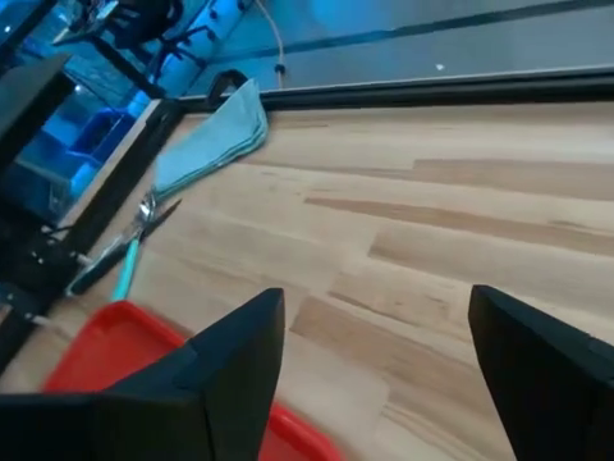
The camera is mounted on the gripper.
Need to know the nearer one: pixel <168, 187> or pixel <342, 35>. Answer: Pixel <168, 187>, I think.
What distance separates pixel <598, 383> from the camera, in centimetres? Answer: About 5.7 centimetres.
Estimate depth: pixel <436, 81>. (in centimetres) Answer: 43.8 centimetres from the camera.
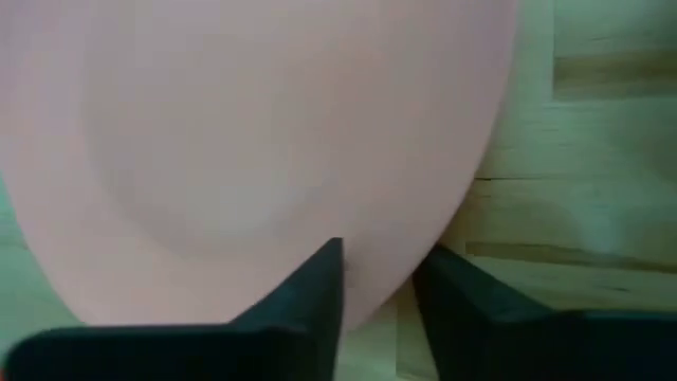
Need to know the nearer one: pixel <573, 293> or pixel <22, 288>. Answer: Pixel <573, 293>, I think.
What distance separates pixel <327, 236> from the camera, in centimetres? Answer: About 11.7 centimetres.
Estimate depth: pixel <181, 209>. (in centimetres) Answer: 14.5 centimetres from the camera.
